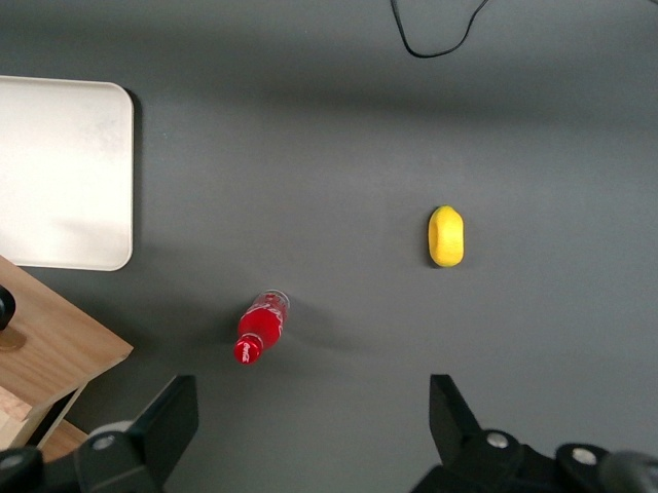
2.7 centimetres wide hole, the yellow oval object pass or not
No
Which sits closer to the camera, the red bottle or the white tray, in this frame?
the red bottle
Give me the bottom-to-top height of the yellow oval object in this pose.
Its top is 5.2 centimetres up.
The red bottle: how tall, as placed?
Its top is 19.0 centimetres up.
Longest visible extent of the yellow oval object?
Approximately 8.5 centimetres.
